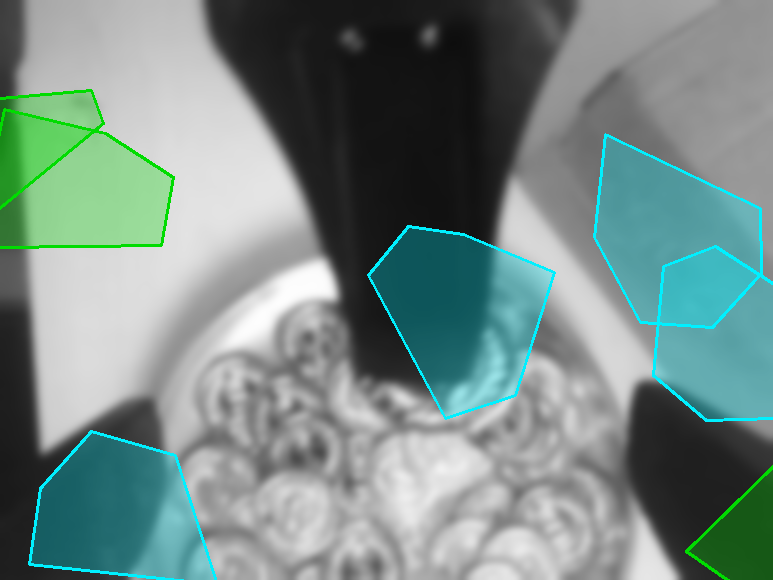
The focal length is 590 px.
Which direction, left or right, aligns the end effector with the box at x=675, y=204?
Right
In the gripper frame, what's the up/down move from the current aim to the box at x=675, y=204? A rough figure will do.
Up: 24 mm
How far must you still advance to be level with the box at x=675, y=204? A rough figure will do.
About 88 mm
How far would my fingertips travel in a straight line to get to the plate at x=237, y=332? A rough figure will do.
About 154 mm
